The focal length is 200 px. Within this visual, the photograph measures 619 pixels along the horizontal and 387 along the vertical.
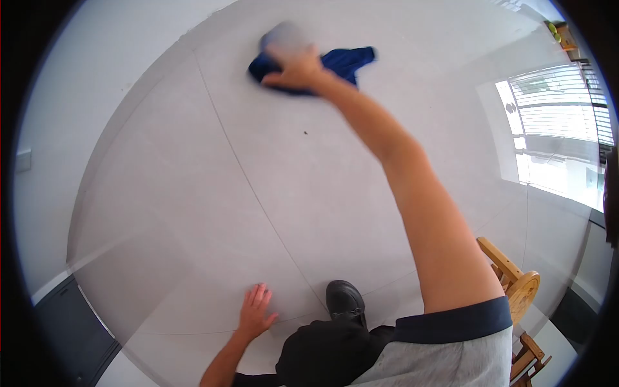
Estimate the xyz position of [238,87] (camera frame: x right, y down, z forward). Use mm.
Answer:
(-171, -238, 361)

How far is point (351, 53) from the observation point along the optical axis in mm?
325

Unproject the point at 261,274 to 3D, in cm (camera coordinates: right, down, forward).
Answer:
(-13.9, 19.5, 45.8)

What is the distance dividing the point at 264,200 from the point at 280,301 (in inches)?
10.68

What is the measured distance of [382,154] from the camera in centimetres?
24.3

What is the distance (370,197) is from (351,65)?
0.927 feet

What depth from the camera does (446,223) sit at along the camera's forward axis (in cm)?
15.1

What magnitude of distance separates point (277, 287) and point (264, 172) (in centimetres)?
28.7

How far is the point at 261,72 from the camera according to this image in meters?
0.331

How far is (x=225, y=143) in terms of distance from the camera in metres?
0.391

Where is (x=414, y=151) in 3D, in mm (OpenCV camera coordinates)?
(108, -50, 194)

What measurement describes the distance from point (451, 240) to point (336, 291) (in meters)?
0.345

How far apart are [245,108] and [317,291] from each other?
0.462 m

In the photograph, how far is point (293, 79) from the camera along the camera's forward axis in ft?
0.992

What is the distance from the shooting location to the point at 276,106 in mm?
371

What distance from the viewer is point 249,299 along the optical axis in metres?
0.431

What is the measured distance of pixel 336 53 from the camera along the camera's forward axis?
0.326m
